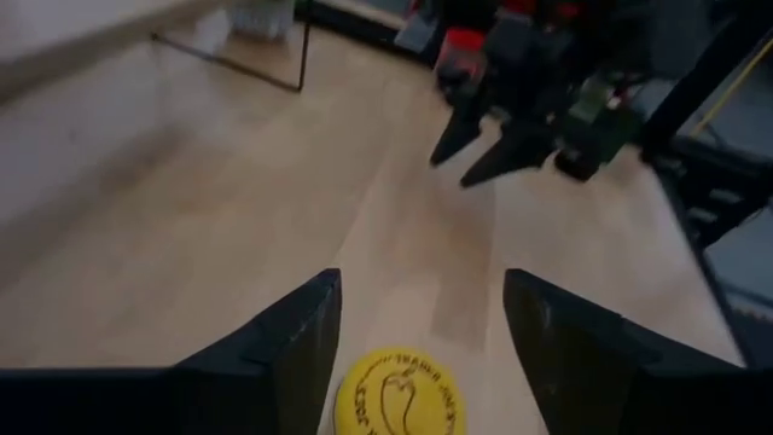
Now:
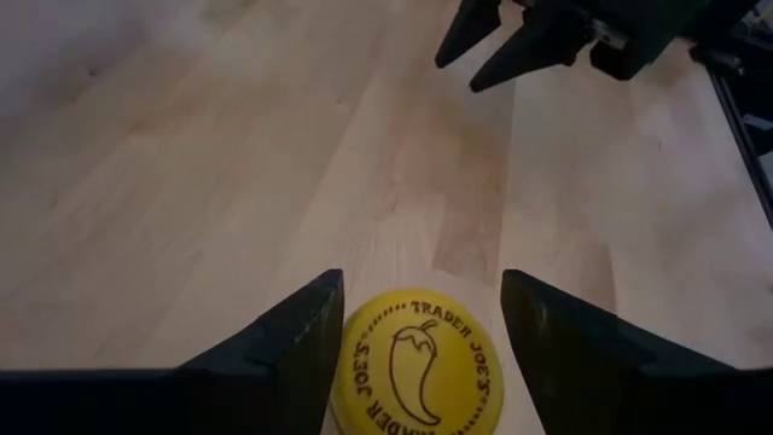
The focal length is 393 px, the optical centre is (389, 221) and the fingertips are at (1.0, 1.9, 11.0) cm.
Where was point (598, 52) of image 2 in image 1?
[560, 160]
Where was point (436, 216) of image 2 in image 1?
[432, 291]
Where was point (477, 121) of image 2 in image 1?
[465, 214]
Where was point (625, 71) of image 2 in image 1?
[583, 175]
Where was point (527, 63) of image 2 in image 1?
[504, 165]
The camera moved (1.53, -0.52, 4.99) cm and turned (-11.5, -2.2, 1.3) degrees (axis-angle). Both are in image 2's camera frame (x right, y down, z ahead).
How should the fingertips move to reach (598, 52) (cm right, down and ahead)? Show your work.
Same point in image 1: (560, 160)
Lens distortion: small, but the parallax is too slight for a reliable depth
Estimated depth ≈ 28.2 cm
Right of the camera ≈ 15.2 cm
Down from the camera ≈ -12.3 cm
From the fingertips = (right, down, depth) - fingertips = (15.2, -12.3, 28.2) - (1.0, 1.9, 11.0) = (14.2, -14.2, 17.2) cm
Between the fingers? no
